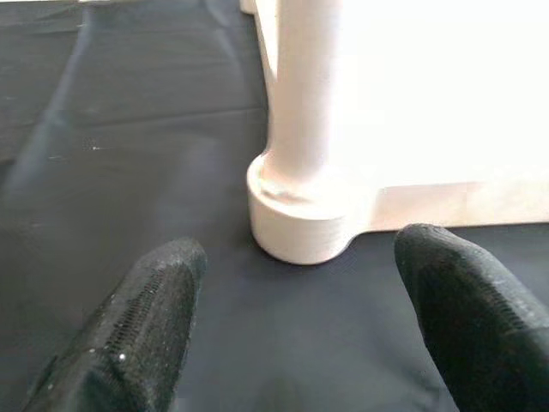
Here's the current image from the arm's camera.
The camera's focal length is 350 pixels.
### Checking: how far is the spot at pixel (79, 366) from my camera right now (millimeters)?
The spot at pixel (79, 366) sits about 55 millimeters away.

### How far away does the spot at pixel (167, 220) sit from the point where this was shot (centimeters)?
The spot at pixel (167, 220) sits about 17.6 centimeters away.

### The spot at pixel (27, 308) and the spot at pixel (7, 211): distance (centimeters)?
approx 6.8 centimeters

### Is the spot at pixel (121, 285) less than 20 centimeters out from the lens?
Yes.

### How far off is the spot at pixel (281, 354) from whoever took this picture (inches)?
I'd estimate 5.2 inches.

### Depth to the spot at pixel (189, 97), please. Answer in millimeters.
It's about 271 millimeters away.

